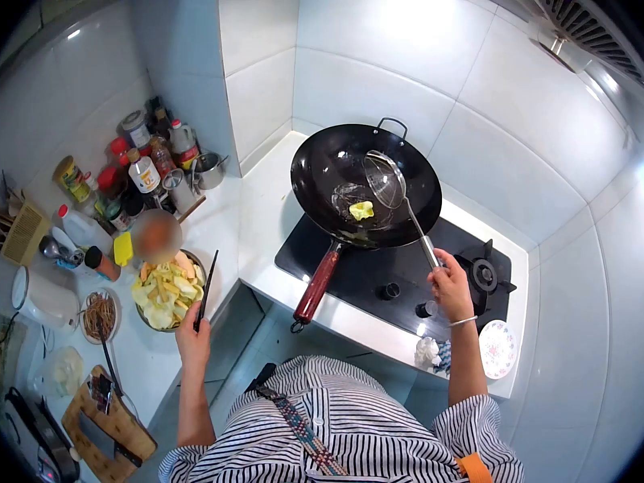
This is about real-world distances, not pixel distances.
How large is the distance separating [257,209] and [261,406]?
0.58 m

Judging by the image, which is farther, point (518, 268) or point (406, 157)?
point (518, 268)

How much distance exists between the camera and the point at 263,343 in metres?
1.23

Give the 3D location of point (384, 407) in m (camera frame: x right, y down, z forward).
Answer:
(0.077, 0.206, 0.249)

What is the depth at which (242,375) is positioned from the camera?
113.7 cm

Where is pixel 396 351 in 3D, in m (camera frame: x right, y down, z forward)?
(0.190, 0.283, 0.568)

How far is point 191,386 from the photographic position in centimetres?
31.2

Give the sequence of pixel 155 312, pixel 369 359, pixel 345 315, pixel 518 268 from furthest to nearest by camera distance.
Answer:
pixel 369 359 > pixel 518 268 > pixel 345 315 > pixel 155 312

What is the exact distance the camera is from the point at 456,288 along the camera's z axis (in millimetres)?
348

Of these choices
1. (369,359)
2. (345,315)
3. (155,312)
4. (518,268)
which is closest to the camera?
(155,312)

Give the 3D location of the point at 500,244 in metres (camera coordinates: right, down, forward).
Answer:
(0.712, 0.013, 0.799)

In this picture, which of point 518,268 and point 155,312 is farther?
point 518,268

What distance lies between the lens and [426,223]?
21.23 inches

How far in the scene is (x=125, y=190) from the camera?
61.9 cm

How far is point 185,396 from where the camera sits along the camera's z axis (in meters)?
0.30

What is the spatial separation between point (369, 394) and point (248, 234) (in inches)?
21.58

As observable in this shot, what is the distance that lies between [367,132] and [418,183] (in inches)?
10.02

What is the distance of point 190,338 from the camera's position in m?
0.35

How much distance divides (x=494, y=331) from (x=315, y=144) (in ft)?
2.50

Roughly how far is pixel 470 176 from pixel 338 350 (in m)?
1.02

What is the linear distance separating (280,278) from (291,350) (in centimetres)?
80.1

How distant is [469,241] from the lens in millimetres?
758
